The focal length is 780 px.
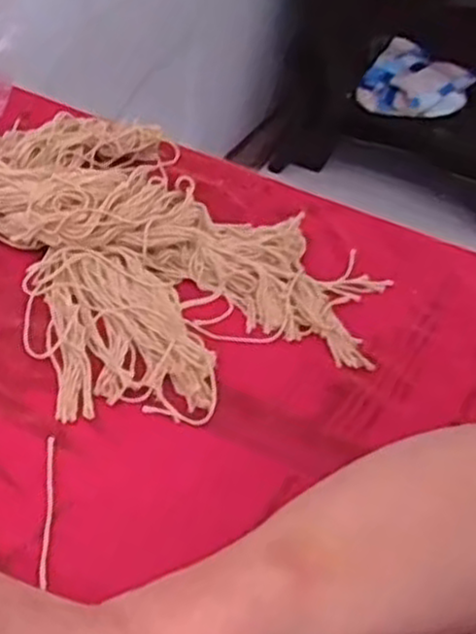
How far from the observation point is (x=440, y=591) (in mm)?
336

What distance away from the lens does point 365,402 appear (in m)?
0.47

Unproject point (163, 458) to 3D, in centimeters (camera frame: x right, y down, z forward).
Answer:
(-4.1, 7.7, 42.7)

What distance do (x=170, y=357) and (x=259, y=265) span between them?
10.1cm

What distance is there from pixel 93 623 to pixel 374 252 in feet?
1.14

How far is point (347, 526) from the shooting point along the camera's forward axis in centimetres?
34.8

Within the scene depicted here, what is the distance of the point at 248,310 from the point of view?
514mm

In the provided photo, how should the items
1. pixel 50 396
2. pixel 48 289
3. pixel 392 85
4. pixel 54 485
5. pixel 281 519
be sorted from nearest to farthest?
pixel 281 519
pixel 54 485
pixel 50 396
pixel 48 289
pixel 392 85

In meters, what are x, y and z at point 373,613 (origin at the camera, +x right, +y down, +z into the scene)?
(0.054, 0.120, 0.330)

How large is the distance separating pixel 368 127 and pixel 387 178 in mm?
269

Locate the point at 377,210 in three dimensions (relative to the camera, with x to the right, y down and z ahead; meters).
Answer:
(0.360, -0.279, 2.051)

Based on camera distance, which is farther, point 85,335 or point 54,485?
point 85,335

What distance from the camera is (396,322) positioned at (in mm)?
521

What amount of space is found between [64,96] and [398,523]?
2180 millimetres

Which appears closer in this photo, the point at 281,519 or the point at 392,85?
the point at 281,519

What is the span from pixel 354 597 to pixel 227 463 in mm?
116

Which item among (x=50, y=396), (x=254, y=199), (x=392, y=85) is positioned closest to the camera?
(x=50, y=396)

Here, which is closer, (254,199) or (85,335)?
(85,335)

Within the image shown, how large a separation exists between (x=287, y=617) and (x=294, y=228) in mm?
296

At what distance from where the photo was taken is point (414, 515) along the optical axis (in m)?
0.35

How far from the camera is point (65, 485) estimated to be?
40.2 cm

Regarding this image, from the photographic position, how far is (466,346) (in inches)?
20.32

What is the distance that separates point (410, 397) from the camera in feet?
1.57
